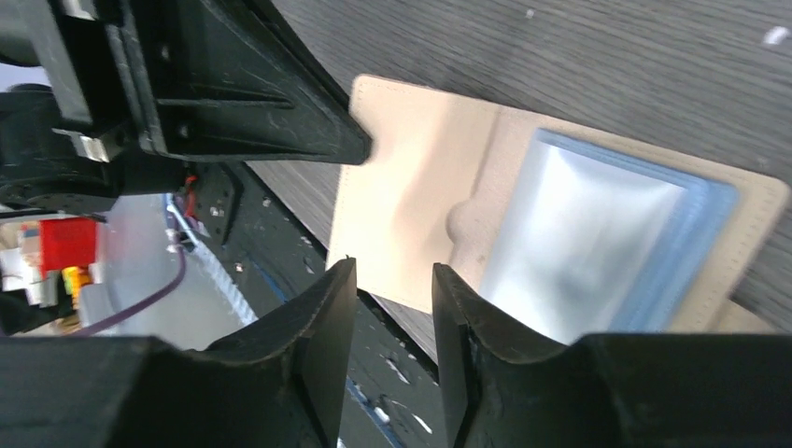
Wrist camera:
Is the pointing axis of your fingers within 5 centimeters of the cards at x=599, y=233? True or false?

false

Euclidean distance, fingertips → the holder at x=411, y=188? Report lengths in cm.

4.5

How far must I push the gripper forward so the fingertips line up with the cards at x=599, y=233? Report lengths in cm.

1.3

